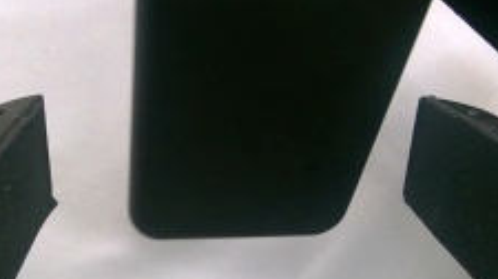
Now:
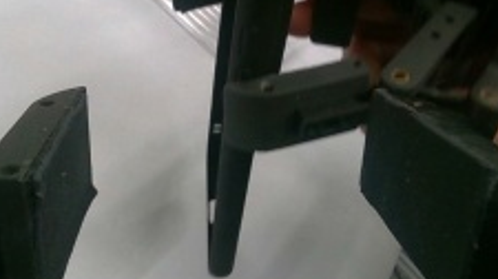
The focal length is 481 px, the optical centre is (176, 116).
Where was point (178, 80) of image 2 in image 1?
hidden
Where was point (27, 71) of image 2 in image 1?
[31, 22]
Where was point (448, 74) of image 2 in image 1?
moved
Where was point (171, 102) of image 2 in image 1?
hidden
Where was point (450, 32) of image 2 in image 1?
moved
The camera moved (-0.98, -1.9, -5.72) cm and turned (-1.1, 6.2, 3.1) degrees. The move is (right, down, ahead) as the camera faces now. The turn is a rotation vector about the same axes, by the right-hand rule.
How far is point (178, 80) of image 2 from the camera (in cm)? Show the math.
In image 1: hidden, so can't triangulate
Depth ≈ 32.8 cm
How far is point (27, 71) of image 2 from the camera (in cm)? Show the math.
In image 1: (31, 22)
Lens distortion: small
Without the rotation = (31, 22) rotated by (1.1, -6.2, -3.1) degrees = (-34, 18)
Disparity in x = -34 − 27 = -61 px
Pixels from centre = -34 − 176 = -210 px
Depth = (focal length × move right − pixels from centre × move ahead) / disparity = (481 × (-0.98) − (-210) × (-5.72)) / (-61) = (-471.38 − 1201.2) / (-61) = -1672.58 / (-61) = 27.4 cm
